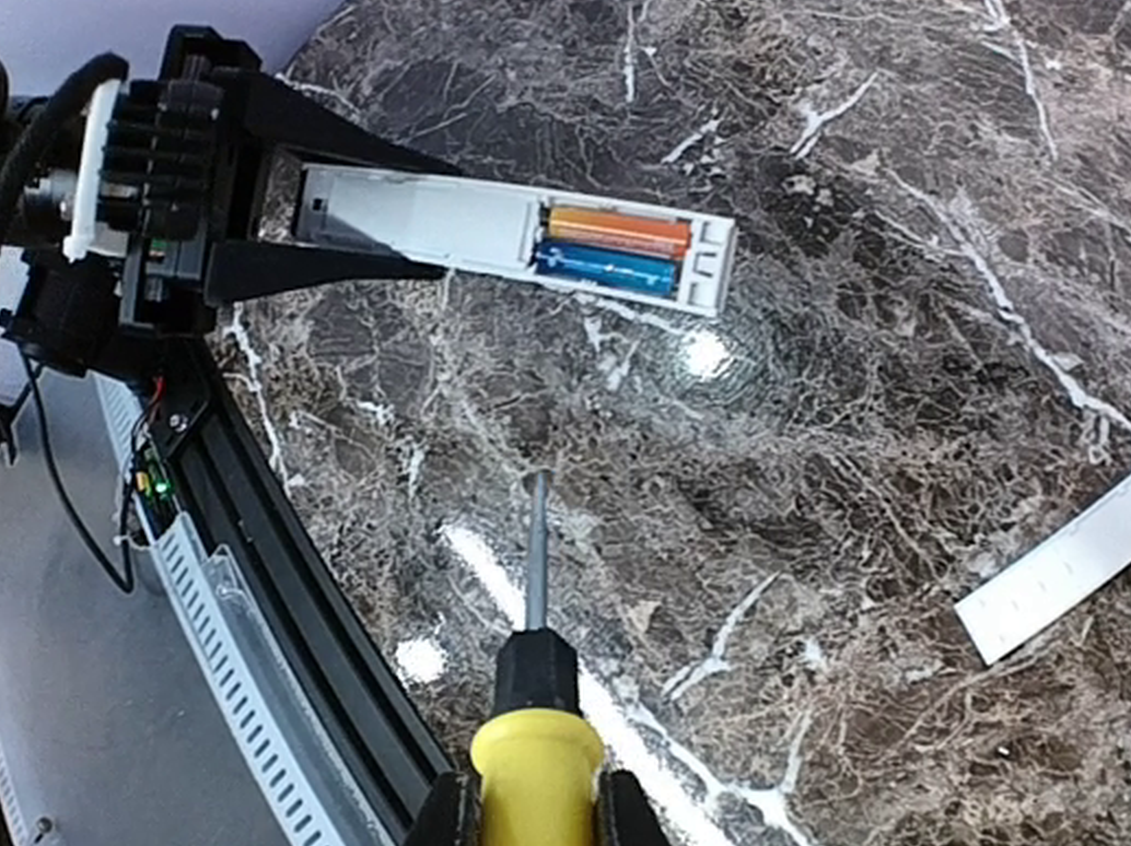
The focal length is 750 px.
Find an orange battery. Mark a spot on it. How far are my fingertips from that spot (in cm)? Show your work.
Where the fingertips would meet: at (537, 804), depth ≈ 9.4 cm
Orange battery: at (611, 230), depth ≈ 21.7 cm
Ahead = object depth − fingertip depth = 21.7 − 9.4 = 12.3 cm
Right of the fingertips ≈ 2.2 cm
Down from the fingertips ≈ -10.9 cm
Total distance = √(ahead² + right² + down²) = √(12.3² + 2.2² + (-10.9)²) = 16.6 cm
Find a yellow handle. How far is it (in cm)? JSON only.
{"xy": [539, 759], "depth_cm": 9.2}
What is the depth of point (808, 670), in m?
0.287
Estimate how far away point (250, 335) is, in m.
0.517
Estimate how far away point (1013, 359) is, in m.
0.278
